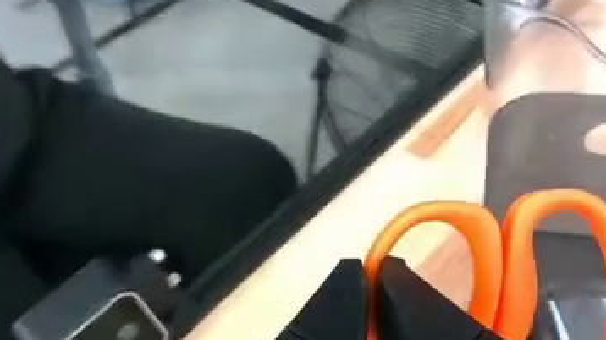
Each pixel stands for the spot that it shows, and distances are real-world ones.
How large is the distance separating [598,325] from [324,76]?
98.3 cm

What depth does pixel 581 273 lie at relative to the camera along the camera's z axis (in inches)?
9.66

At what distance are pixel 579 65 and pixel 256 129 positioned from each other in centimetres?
135.4

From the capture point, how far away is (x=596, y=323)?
229 mm

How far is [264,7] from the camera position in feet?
6.638

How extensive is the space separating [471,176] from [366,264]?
8.34 inches

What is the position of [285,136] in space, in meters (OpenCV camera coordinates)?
(-0.047, -0.091, 1.520)

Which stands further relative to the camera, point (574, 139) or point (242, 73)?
point (242, 73)

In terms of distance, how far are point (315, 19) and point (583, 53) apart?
5.752 feet

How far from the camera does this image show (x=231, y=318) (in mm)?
265

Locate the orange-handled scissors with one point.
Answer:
(532,276)

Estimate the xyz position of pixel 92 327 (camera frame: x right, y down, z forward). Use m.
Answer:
(-0.083, 0.062, 0.218)

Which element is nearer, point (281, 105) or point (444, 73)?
point (444, 73)

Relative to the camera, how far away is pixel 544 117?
22.6 cm

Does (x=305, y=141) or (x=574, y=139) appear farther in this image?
(x=305, y=141)

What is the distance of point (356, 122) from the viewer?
1.174 m

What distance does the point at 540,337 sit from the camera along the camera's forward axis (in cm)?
22.9

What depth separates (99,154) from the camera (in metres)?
0.441
